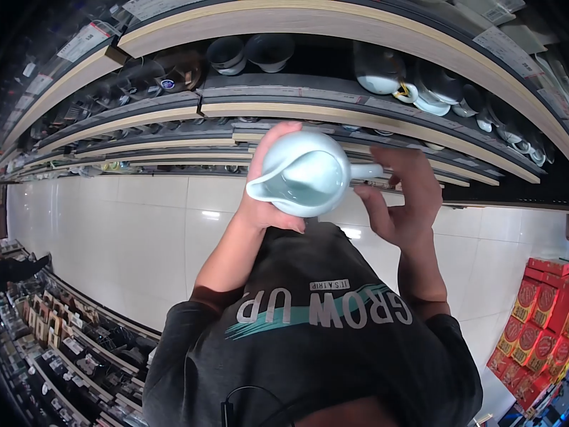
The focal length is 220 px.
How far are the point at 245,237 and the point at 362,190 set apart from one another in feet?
0.58

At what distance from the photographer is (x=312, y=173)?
9.25 inches

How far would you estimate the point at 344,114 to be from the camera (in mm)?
324

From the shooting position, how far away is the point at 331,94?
0.30m

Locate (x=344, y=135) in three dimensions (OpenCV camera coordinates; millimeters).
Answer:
(148, -196, 513)

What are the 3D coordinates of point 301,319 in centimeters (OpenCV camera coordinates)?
(1.8, 11.4, 21.7)

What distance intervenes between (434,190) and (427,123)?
0.23 m

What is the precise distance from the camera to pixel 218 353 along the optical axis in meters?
0.18

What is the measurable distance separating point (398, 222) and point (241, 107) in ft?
1.01

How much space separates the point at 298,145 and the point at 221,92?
0.865 feet

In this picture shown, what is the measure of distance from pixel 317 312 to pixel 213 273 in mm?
185

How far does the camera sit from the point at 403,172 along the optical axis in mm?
175

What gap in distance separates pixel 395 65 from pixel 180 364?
1.541 ft

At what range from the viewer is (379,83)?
0.883 ft

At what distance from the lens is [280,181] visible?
0.791ft

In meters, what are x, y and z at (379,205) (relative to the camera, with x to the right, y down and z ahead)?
(0.093, -0.008, 0.201)

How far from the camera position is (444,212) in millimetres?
1272

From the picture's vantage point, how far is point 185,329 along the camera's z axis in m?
0.24
